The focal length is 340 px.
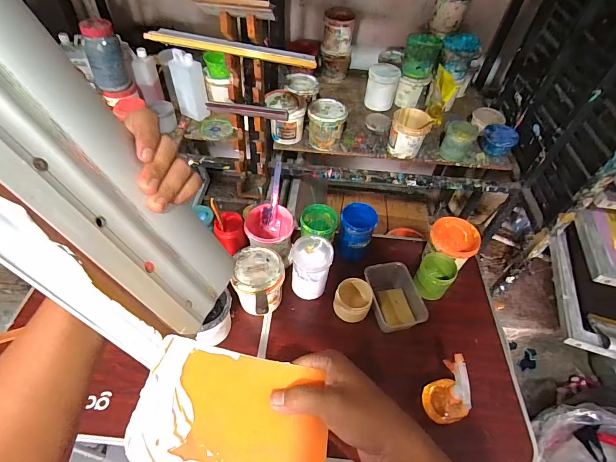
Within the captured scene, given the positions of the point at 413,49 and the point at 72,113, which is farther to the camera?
the point at 413,49

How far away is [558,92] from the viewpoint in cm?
101.6

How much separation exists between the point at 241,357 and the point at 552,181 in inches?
43.27

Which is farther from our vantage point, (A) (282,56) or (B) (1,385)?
(A) (282,56)

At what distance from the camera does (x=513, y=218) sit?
166.7 cm

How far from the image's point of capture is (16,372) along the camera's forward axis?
248mm

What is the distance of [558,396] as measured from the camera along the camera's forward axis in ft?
4.717

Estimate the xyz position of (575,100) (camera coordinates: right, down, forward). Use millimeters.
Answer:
(728, -355, 937)

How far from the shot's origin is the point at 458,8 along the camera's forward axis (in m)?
1.171

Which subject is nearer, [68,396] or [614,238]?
[68,396]

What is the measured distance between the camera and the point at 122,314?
10.08 inches

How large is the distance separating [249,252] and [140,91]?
2.340ft

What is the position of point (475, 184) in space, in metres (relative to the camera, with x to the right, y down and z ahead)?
(0.550, -0.153, 1.133)

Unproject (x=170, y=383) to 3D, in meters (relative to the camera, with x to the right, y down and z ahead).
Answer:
(-0.107, 0.118, 0.268)

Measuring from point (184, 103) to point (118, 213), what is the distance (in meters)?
1.063

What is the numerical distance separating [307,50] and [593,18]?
0.904 meters

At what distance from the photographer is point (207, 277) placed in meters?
0.323

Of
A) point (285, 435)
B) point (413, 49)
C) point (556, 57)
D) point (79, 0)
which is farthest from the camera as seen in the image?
point (79, 0)

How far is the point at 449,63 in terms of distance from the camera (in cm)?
121.1

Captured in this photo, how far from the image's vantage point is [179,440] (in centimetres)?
25.1

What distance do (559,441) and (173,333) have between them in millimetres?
1318

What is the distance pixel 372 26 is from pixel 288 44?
351 millimetres

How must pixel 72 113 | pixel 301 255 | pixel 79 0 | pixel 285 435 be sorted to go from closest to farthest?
pixel 72 113 < pixel 285 435 < pixel 301 255 < pixel 79 0
